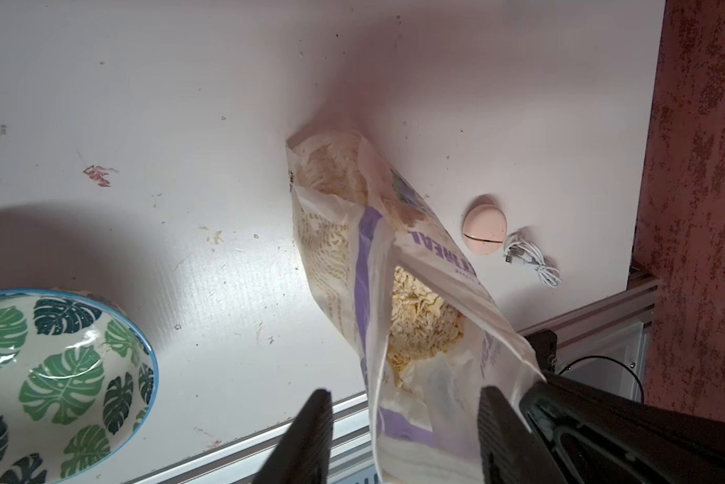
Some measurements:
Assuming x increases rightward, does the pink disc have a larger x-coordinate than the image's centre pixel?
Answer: yes
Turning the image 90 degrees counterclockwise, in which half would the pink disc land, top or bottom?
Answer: top
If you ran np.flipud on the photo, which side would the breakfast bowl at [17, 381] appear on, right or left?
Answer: left
